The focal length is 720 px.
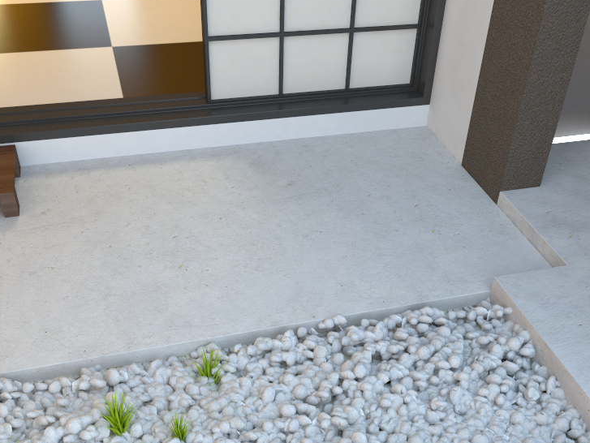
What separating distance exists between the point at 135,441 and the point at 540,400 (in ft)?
3.68

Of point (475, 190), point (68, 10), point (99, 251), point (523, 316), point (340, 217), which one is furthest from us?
point (68, 10)

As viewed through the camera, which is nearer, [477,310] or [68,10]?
[477,310]

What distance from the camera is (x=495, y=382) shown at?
1.97m

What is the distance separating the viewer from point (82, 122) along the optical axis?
2894 millimetres

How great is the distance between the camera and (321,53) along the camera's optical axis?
3.08 m

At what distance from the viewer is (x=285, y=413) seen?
1876mm

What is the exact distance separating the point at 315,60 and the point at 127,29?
3.92 feet

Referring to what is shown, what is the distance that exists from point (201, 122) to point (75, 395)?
4.52ft

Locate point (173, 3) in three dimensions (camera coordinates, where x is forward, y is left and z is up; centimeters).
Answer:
(412, 67, 120)

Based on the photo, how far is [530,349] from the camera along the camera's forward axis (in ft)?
6.79

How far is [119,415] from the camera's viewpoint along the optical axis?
5.93 ft

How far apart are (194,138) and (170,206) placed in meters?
0.45

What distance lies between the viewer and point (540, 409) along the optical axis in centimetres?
194

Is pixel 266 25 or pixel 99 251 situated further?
pixel 266 25

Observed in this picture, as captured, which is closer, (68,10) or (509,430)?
(509,430)

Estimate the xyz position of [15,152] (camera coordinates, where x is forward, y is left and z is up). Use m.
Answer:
(2.76, 1.05, 0.25)

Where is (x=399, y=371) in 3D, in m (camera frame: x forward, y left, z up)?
(1.99, -0.30, -0.42)

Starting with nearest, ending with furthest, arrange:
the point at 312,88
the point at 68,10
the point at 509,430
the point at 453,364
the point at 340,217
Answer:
1. the point at 509,430
2. the point at 453,364
3. the point at 340,217
4. the point at 312,88
5. the point at 68,10

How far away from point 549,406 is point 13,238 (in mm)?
1807

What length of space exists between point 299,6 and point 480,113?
834 mm

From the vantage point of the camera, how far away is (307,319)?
2.18 m

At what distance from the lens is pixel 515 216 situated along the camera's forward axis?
2.63 meters
